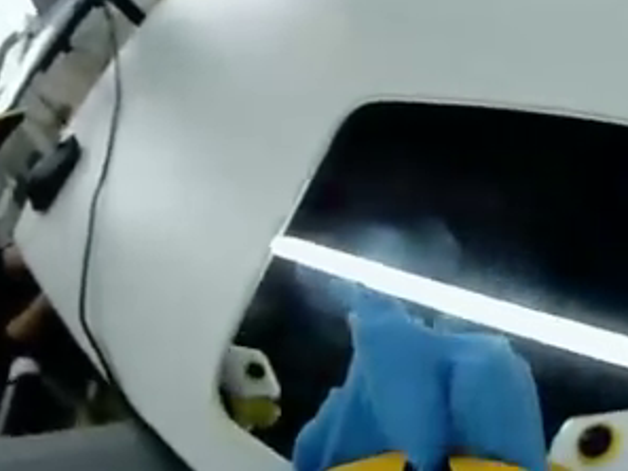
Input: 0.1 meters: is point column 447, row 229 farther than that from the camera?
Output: yes
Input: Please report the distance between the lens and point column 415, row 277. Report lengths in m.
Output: Roughly 0.155 meters from the viewpoint.
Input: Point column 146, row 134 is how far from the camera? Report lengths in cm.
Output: 36.1 centimeters, roughly.
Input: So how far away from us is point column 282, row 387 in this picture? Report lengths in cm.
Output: The depth is 16.8 centimeters.
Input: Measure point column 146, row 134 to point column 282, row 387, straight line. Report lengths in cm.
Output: I'd say 27.7 centimeters.
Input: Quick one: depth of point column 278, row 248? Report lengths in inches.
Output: Looks like 8.0 inches.
